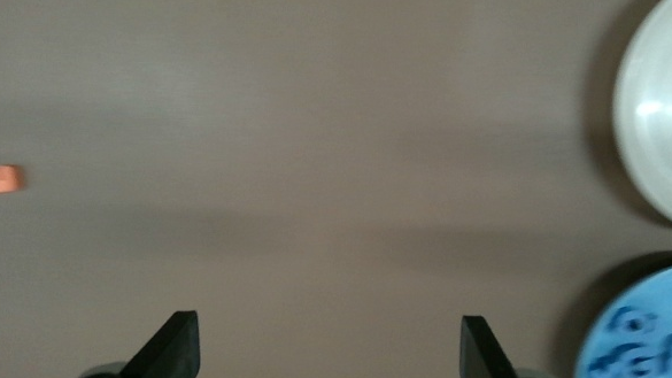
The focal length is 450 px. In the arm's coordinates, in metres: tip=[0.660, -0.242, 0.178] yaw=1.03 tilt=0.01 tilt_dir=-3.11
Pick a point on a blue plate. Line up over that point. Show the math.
Blue plate: pixel (651, 349)
Spot straight below the gripper: (347, 229)
Error right in the image ≈ 0.237 m
Error up in the image ≈ -0.098 m
Image right, in the arm's axes = (cos(yaw), sin(yaw)) = (cos(1.03), sin(1.03)) = (0.515, 0.857)
Image up, in the arm's axes = (-sin(yaw), cos(yaw)) = (-0.857, 0.515)
Move = error right * image right + error up * image up = 0.237 * (0.515, 0.857) + (-0.098) * (-0.857, 0.515) = (0.206, 0.153) m
New position = tip + move = (0.660, -0.242) + (0.206, 0.153) = (0.866, -0.089) m
Distance to move = sqrt(0.206^2 + 0.153^2) = 0.257 m
Already lined up (within 0.02 m)? 0.257 >= 0.02, so no
